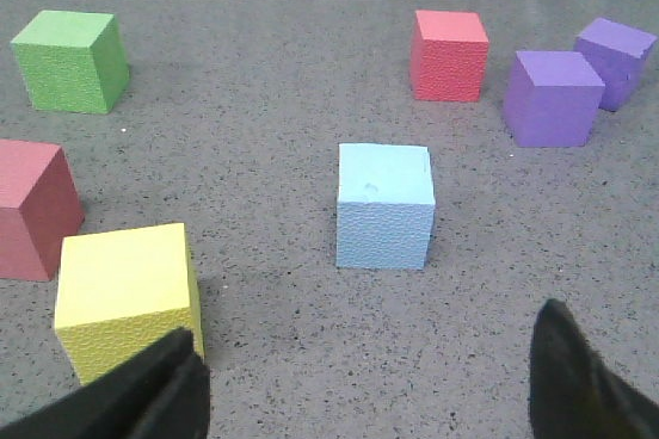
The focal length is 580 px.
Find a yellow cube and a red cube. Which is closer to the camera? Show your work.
Yellow cube: at (128, 289), depth ≈ 28.7 cm
Red cube: at (449, 41), depth ≈ 51.5 cm
Compare the depths: 28.7 < 51.5
Closer to the camera: yellow cube
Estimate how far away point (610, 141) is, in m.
0.527
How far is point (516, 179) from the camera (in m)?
0.476
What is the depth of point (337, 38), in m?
0.637
